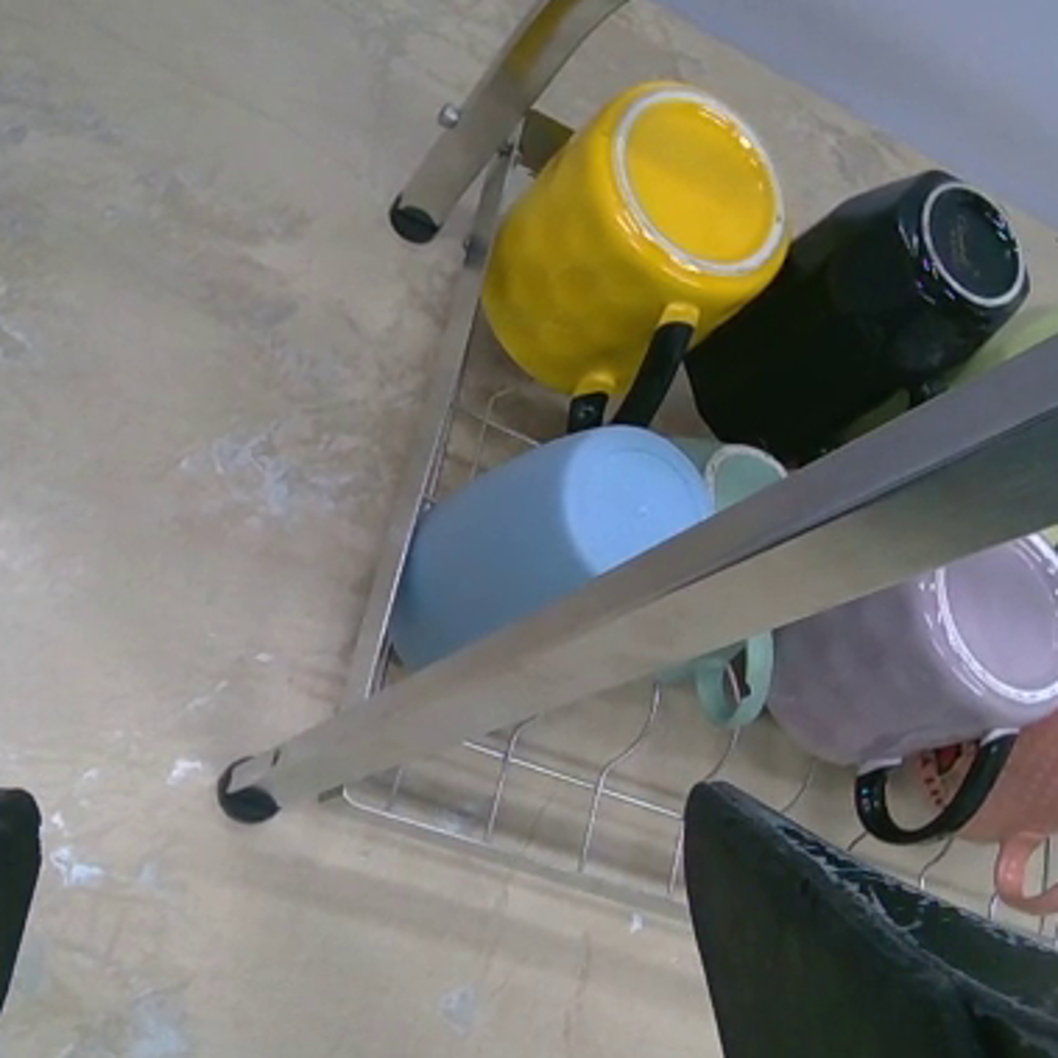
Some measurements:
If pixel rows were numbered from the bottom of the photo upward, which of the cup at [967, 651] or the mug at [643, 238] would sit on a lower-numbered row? The cup.
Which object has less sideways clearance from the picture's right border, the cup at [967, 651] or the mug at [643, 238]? The cup.
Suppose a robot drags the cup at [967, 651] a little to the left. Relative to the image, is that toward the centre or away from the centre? Toward the centre.
